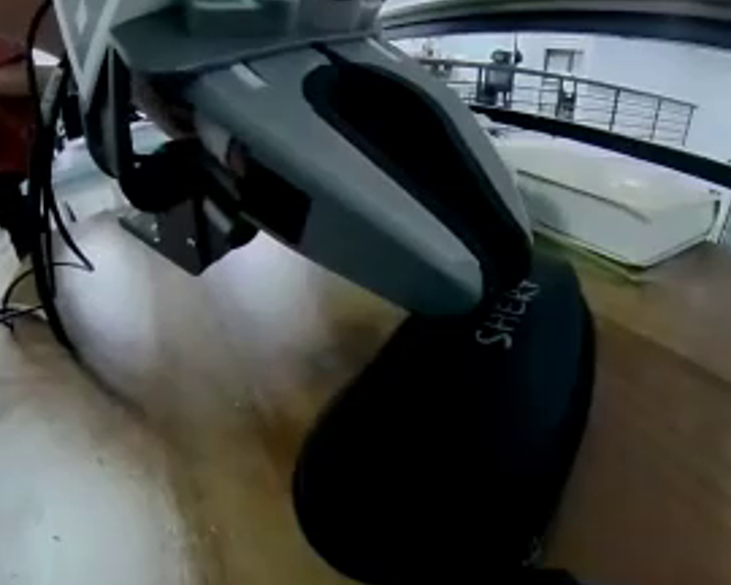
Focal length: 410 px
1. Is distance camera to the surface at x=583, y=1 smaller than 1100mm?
Yes.
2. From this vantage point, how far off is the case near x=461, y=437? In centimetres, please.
10.3
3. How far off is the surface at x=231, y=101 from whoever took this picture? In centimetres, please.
11.3
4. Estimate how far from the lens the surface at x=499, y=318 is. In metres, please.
0.114
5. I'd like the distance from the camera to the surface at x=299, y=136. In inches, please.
4.5
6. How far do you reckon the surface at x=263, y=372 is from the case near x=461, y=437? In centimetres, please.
12.1
